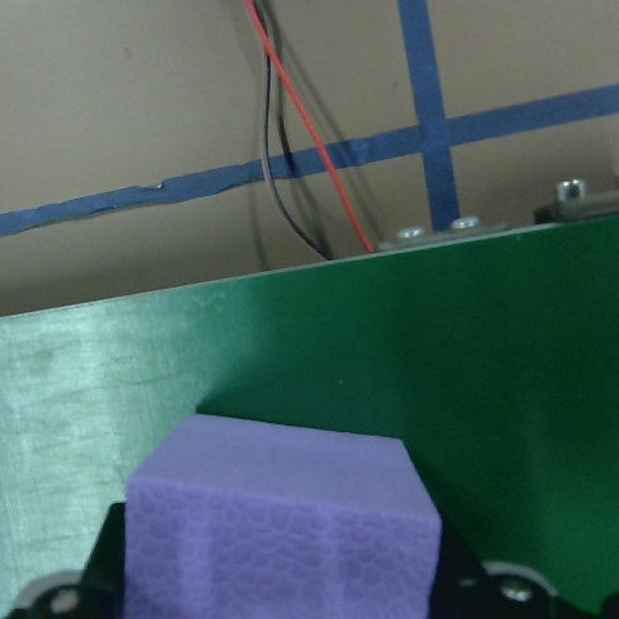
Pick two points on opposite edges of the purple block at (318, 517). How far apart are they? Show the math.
Actual span ~ 6.3 cm
Edges: (125, 517), (440, 517)
Span in the image = 440 - 125 = 315 px
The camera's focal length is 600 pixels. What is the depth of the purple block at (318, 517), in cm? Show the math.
Depth = focal length * actual span / span in the image = 600 * 6.3 / 315 = 12.0 cm
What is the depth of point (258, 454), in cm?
13.9
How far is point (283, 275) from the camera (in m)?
0.162
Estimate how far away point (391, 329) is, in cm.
15.7
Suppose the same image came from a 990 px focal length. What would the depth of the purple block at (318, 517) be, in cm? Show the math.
Depth = focal length * actual span / span in the image = 990 * 6.3 / 315 = 19.8 cm
